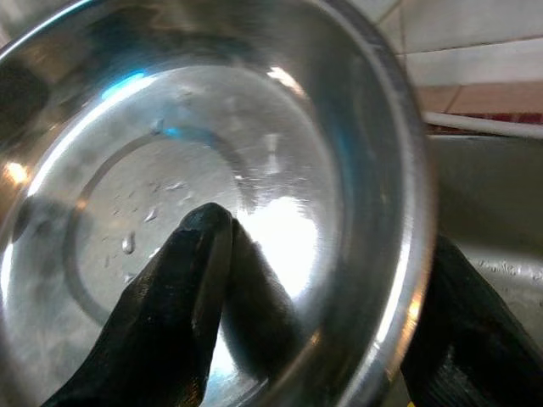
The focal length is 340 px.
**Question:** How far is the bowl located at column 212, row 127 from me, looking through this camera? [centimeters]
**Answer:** The depth is 12.4cm.

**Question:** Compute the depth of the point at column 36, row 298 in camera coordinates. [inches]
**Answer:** 4.8in.

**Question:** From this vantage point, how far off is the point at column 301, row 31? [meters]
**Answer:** That's 0.092m.

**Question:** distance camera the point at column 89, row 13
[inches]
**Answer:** Looks like 4.9in.

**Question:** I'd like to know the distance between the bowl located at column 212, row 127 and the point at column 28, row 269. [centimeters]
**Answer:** I'd say 8.9cm.

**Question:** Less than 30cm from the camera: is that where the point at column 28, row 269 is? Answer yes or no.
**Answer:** yes

